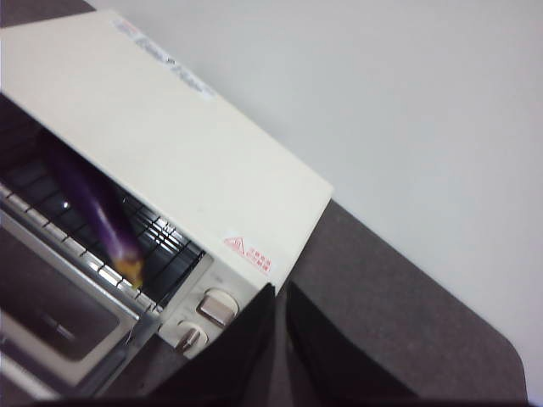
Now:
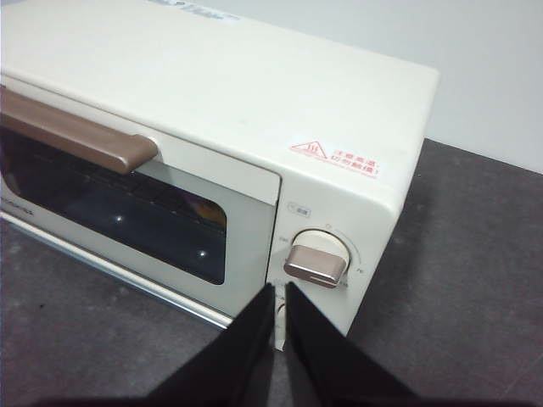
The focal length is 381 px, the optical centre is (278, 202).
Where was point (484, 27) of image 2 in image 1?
[385, 136]
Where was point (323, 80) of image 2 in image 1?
[258, 180]
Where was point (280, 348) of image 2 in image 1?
[171, 343]
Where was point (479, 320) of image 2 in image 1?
hidden
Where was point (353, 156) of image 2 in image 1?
[259, 255]
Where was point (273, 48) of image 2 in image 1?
[232, 136]
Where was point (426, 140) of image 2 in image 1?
hidden
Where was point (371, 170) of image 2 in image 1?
[266, 268]
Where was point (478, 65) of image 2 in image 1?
[373, 159]
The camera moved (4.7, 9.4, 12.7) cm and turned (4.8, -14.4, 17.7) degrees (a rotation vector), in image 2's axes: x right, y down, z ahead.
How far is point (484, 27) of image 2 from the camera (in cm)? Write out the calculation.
Same point in image 1: (385, 136)
Lens distortion: small
Corrected for the turn = (385, 136) rotated by (-4.8, 14.4, -17.7) degrees = (471, 116)
Disparity in y = 116 - 27 = 89 px
Pixels from centre = 116 - 202 = -86 px
Depth = (focal length * move down - pixels from centre * move ahead) / disparity = (381 * 9.4 - (-86) * 12.7) / 89 = (3581.4 - (-1092.2)) / 89 = 4673.6 / 89 = 52.5 cm
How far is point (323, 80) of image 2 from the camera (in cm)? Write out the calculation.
Same point in image 1: (258, 180)
Lens distortion: small
Corrected for the turn = (258, 180) rotated by (-4.8, 14.4, -17.7) degrees = (352, 204)
Disparity in y = 204 - 80 = 124 px
Pixels from centre = 204 - 202 = 2 px
Depth = (focal length * move down - pixels from centre * move ahead) / disparity = (381 * 9.4 - 2 * 12.7) / 124 = (3581.4 - 25.4) / 124 = 3556 / 124 = 28.7 cm
